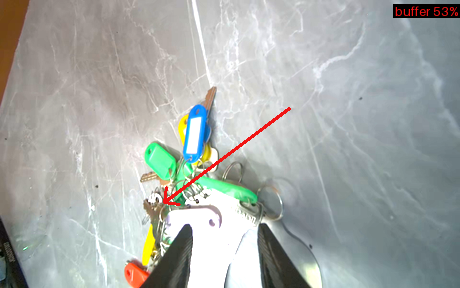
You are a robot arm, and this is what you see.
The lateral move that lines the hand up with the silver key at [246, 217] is 1.8 cm to the right.
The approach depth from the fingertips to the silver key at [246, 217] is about 2.1 cm.
